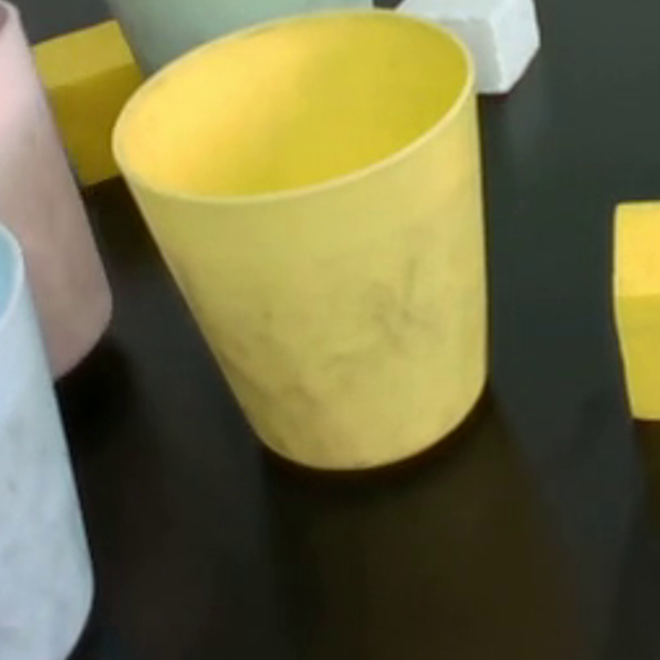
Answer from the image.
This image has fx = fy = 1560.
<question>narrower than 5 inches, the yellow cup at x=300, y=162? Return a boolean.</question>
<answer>true</answer>
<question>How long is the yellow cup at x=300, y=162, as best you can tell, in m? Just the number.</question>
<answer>0.103</answer>
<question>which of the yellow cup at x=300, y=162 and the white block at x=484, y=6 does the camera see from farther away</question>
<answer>white block</answer>
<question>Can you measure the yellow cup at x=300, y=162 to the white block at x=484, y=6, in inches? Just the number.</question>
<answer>5.3</answer>
